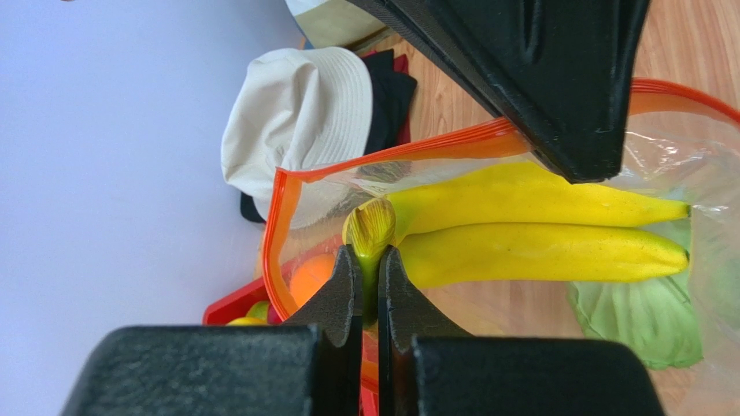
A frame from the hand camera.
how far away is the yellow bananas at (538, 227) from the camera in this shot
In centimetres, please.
18.7

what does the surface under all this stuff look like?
light brown wood grain

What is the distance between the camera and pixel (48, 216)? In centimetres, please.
43.6

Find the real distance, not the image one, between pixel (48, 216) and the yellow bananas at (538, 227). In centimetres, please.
52.8

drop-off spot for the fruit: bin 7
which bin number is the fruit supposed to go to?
bin 7

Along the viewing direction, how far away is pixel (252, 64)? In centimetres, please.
46.5

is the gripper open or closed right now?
closed, on the stem

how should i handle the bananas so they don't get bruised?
gently, without squeezing the fruit

